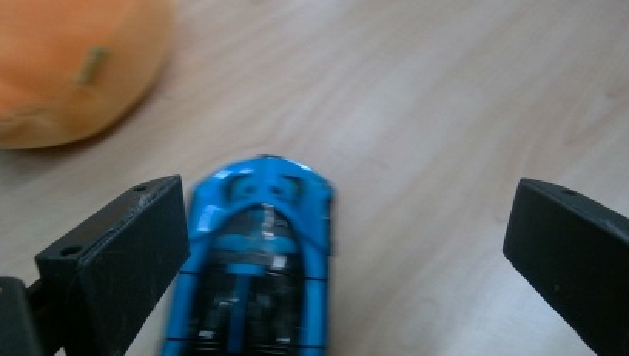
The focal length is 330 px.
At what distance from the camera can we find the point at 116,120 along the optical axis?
0.202 meters

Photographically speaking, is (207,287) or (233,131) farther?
(233,131)

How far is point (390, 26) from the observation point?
0.232 metres

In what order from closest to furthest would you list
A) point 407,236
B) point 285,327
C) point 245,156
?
point 285,327 → point 407,236 → point 245,156

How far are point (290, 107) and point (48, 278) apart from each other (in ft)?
0.536

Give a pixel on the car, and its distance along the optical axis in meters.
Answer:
[253,262], 0.132 meters

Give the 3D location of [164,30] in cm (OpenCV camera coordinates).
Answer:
(-8.9, -8.7, 19.5)

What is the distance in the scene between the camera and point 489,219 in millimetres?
167

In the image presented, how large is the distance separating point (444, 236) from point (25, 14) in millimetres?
224

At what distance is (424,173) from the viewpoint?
0.179 metres

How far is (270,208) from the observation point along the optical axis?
14.6cm

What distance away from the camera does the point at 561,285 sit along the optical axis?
73 mm

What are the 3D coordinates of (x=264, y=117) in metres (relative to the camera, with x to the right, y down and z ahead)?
(-0.030, -0.036, 0.199)

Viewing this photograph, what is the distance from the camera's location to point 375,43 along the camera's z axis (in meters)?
0.225

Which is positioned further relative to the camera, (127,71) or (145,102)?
(145,102)

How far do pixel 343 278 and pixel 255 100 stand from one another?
0.118m

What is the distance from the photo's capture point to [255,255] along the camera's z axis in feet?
0.440

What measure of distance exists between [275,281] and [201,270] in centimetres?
3.0
